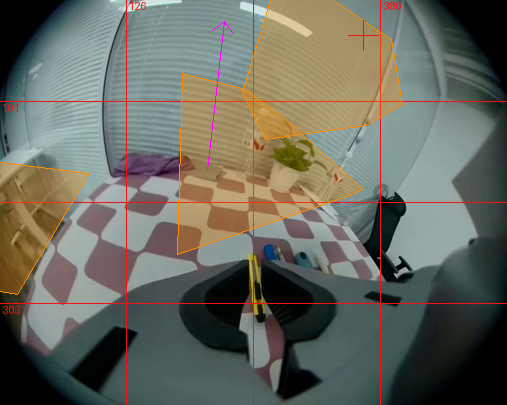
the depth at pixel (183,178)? 0.304 m
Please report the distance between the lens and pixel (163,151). 0.373 m
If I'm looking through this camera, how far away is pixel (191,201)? 0.249 m
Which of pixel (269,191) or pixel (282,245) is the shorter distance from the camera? pixel (282,245)
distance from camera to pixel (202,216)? 0.229 m
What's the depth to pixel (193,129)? 0.359 m
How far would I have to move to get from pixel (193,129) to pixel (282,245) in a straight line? 0.462 m
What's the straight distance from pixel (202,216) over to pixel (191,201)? 0.052 m
